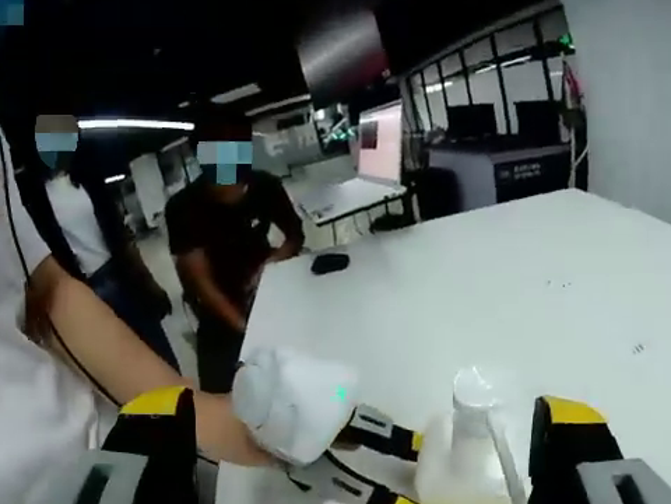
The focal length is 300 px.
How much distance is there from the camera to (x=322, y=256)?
2.696ft

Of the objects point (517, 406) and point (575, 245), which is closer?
point (517, 406)

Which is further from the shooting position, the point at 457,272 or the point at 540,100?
the point at 540,100

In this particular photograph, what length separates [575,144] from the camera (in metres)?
1.879

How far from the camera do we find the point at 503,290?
1.600ft

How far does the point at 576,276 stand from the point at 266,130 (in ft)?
17.169

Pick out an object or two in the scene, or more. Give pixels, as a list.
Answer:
- pump (470, 394)

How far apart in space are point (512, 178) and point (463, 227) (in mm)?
1734

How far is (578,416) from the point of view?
0.204 feet

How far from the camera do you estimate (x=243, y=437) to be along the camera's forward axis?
0.182 m

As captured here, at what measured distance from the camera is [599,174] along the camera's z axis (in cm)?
175.3

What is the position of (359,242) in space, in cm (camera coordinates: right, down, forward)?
(7.4, -2.8, 89.1)

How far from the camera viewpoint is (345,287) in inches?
26.08

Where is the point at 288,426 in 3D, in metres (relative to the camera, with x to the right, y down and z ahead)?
(-0.028, 0.100, 0.148)

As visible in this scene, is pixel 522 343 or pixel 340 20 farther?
pixel 340 20

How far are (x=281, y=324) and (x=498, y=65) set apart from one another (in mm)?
3843

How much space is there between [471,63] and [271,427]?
4435 mm

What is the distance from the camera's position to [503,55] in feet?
8.282
